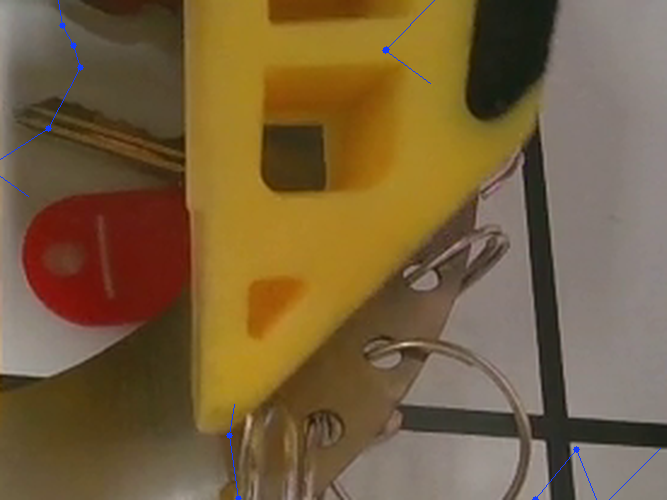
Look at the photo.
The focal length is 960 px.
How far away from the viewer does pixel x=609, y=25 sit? ~7.3 inches
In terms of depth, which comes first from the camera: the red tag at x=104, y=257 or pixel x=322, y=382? Pixel x=322, y=382
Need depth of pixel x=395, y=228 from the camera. ~2.9 inches
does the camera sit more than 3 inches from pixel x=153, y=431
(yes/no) Yes
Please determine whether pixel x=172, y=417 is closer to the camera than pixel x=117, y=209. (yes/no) Yes
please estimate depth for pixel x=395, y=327 ~4.6 inches
